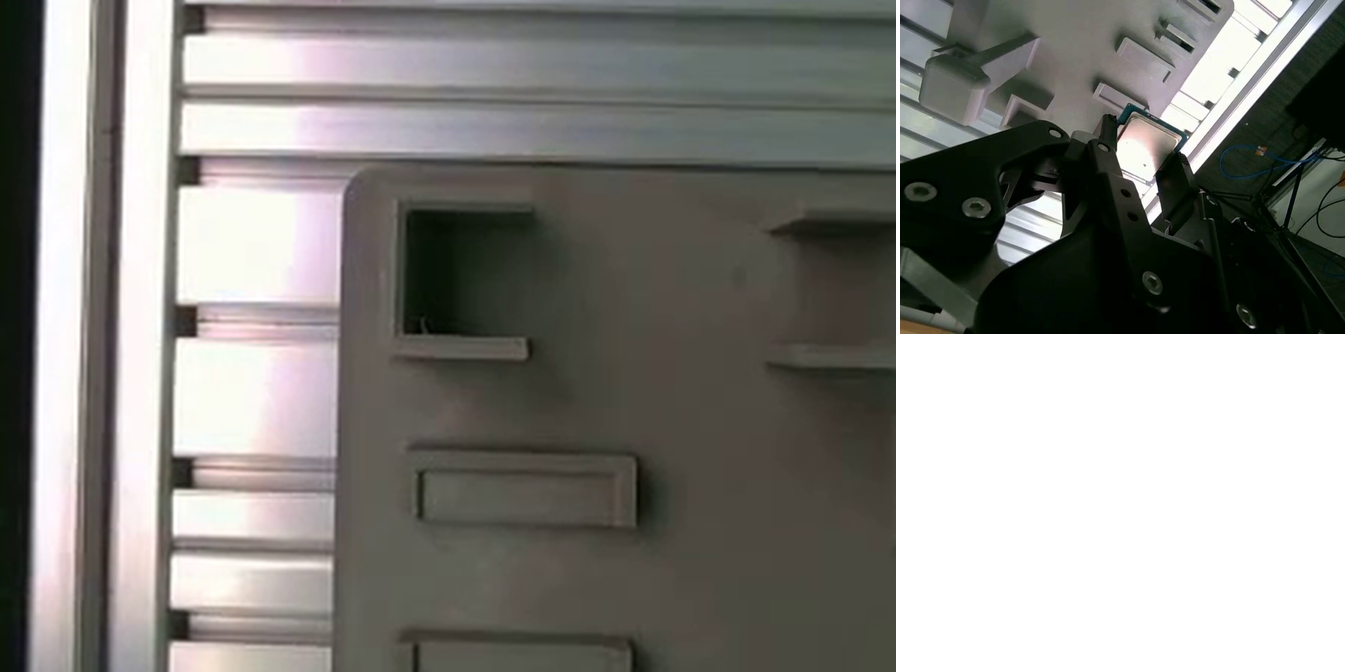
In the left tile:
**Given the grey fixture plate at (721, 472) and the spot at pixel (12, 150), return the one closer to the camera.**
the grey fixture plate at (721, 472)

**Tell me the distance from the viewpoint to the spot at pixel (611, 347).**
30.0 cm

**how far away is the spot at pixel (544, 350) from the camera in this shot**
30.1 cm

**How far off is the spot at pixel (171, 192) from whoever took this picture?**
31.2 cm

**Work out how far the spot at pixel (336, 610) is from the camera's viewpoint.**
30.5 cm

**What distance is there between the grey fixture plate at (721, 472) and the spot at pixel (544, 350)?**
5.5 cm

